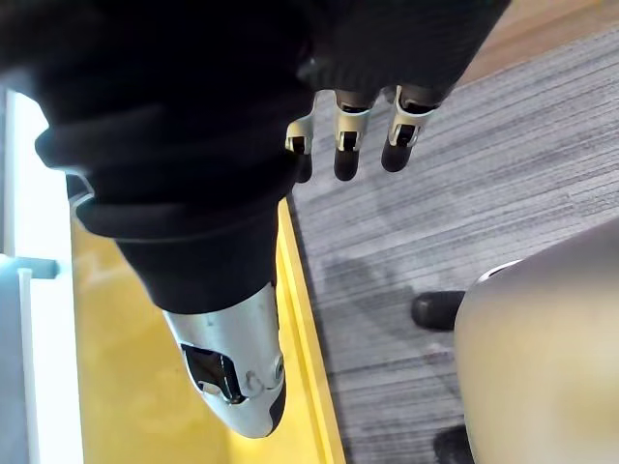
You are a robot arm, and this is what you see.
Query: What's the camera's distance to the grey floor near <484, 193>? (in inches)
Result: 22.4 in
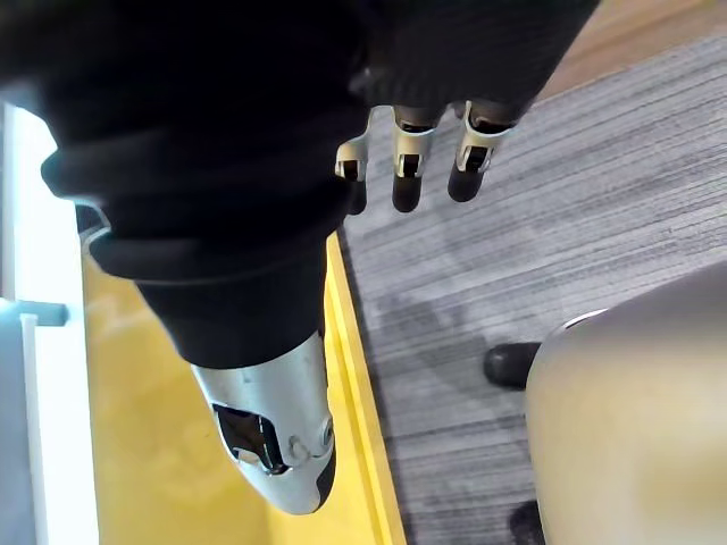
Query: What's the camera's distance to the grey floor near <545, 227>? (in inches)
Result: 22.8 in
